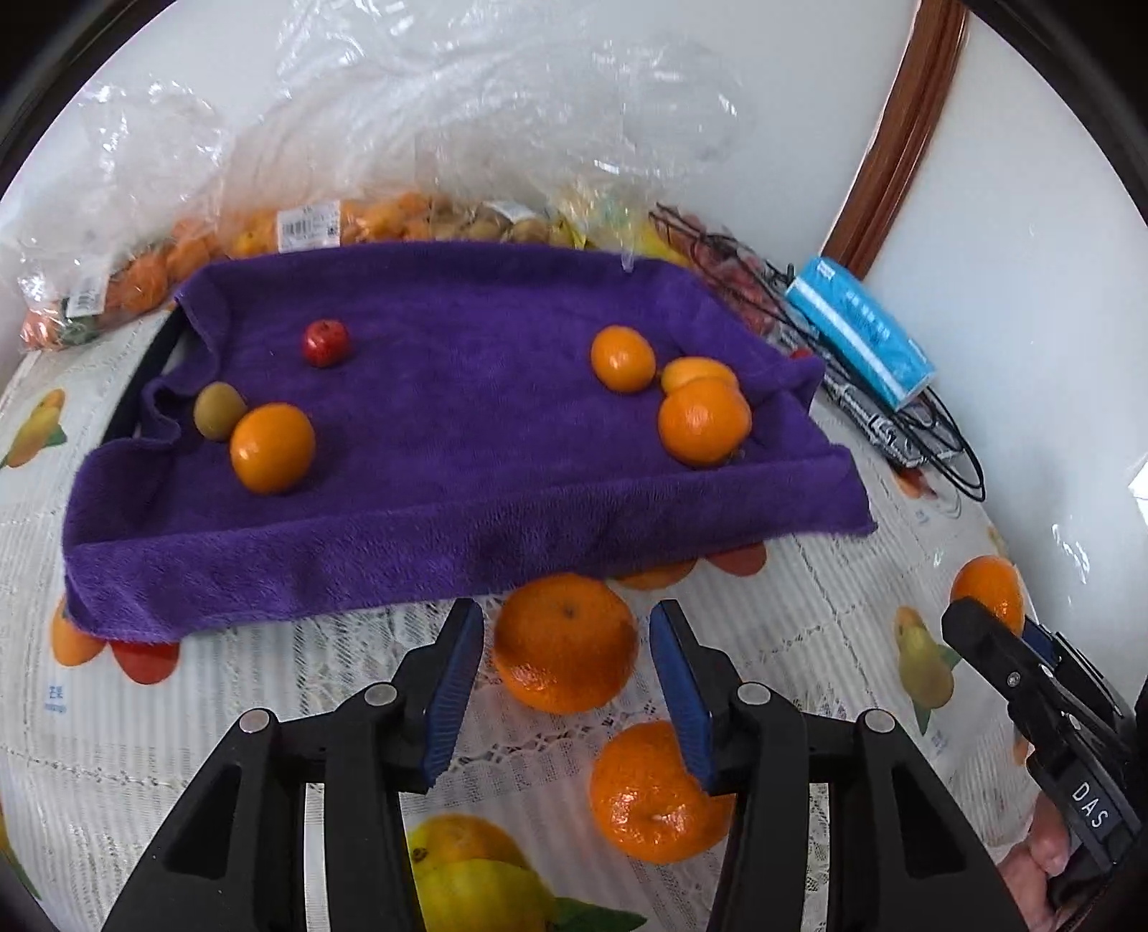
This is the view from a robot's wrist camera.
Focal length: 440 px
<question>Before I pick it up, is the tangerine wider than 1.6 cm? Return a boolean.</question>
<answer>true</answer>
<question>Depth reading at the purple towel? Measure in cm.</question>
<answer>17.3 cm</answer>
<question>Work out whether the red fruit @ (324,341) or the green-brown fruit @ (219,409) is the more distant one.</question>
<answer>the red fruit</answer>
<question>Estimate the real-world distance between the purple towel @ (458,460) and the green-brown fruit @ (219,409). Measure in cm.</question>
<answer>10.7 cm</answer>
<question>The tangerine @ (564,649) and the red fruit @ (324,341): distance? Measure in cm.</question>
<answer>17.4 cm</answer>
